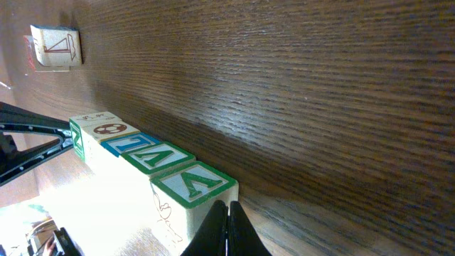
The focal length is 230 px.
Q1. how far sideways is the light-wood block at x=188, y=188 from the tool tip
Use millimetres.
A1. 15 to the left

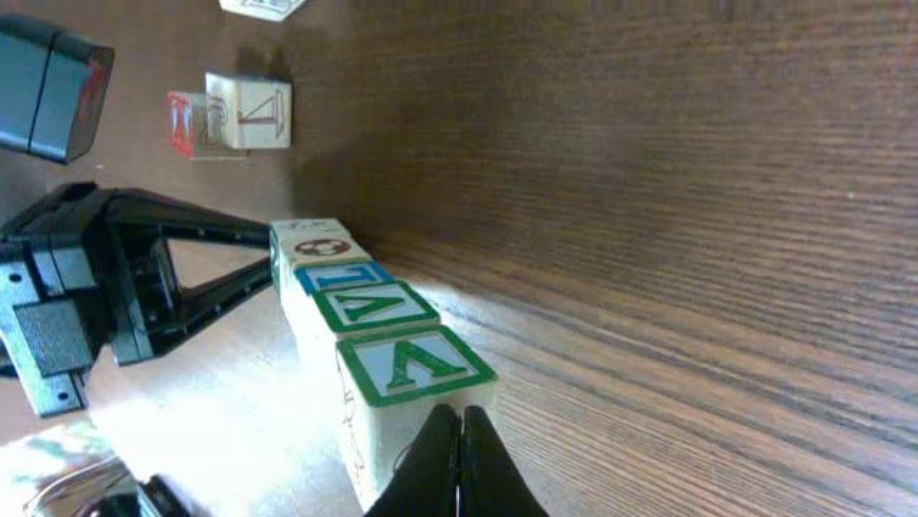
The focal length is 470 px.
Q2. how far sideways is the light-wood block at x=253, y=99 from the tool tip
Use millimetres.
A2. 94 to the left

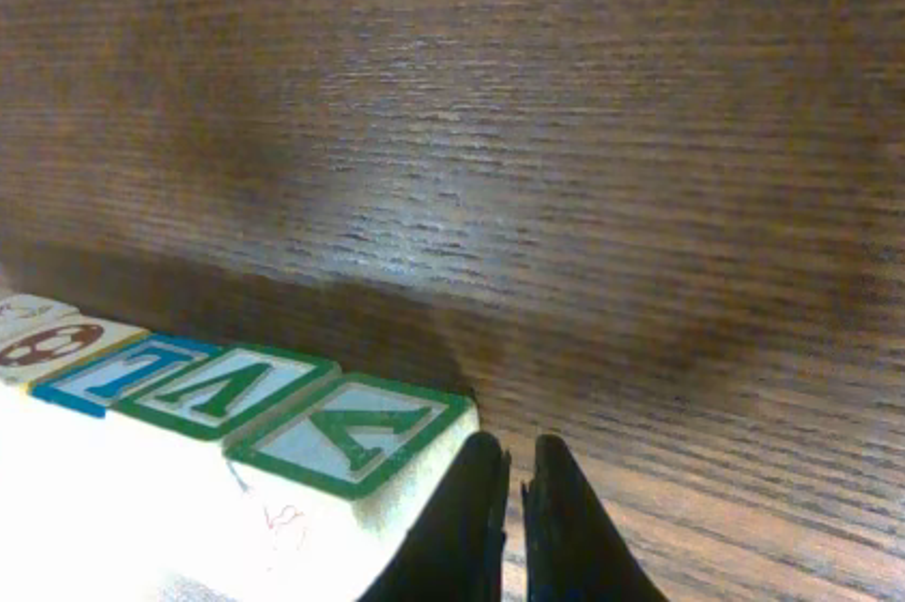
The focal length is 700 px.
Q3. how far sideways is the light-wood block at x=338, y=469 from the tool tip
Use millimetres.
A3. 24 to the left

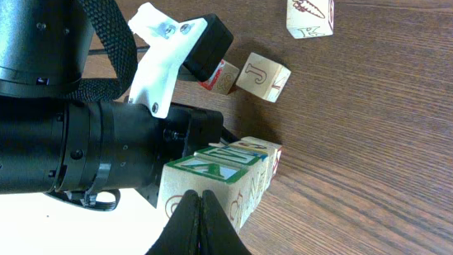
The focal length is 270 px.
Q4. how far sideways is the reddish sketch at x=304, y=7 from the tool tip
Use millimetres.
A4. 80 to the right

